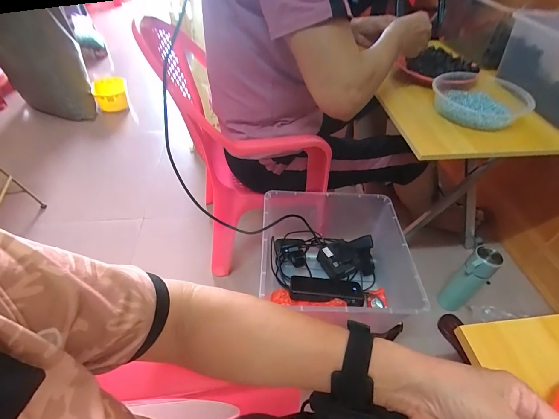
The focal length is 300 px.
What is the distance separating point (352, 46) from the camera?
25.00 inches

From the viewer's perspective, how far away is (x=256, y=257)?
1.160 m

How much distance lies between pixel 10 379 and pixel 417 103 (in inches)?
34.49

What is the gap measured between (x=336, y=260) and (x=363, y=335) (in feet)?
1.443

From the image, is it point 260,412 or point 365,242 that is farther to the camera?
point 365,242

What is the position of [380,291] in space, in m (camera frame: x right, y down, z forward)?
(0.230, 0.186, 0.686)

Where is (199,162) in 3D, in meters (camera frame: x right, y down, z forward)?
(-0.377, -0.220, 1.419)

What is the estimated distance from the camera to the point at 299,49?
591mm

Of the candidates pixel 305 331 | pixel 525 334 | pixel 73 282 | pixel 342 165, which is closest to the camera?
pixel 73 282

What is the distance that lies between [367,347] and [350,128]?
90.6cm

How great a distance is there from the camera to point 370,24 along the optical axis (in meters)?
0.824

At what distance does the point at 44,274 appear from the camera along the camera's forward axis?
0.206m

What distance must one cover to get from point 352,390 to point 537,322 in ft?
0.843

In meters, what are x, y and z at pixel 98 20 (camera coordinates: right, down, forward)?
(-1.214, -1.265, 2.020)

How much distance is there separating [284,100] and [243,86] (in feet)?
0.347

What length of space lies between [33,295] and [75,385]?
0.065 m

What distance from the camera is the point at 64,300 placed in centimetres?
20.8

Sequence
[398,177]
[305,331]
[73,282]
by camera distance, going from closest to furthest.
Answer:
[73,282] → [305,331] → [398,177]

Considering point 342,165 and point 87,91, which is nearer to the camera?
point 342,165

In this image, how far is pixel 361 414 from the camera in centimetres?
27.6

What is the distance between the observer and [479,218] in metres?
1.079

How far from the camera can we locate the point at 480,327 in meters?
0.353

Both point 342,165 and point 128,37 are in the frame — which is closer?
point 342,165
